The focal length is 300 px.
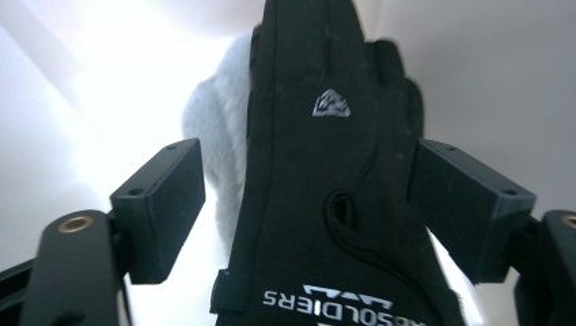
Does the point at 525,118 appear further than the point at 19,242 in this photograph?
Yes

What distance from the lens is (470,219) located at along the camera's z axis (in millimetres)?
82

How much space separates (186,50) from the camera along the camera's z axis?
0.229m

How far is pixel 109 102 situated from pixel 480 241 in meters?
0.236

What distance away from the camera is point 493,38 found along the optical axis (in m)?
0.257

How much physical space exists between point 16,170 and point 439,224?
0.825 ft

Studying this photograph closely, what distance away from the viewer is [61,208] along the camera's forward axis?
19.2 centimetres

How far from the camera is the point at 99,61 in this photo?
222 millimetres

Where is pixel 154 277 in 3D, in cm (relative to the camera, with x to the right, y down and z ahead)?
(-3.6, 3.1, 7.9)

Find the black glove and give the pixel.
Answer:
(326, 204)

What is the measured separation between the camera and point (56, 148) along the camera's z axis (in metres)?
0.201

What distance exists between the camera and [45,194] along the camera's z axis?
193 millimetres

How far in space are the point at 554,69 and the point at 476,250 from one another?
0.880 feet

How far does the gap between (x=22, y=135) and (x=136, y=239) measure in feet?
0.646

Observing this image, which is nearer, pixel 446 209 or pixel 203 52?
pixel 446 209

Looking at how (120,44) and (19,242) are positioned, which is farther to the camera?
(120,44)

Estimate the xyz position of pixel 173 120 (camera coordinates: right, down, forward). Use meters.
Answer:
(-0.083, -0.031, 0.213)

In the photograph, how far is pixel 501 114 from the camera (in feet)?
0.773
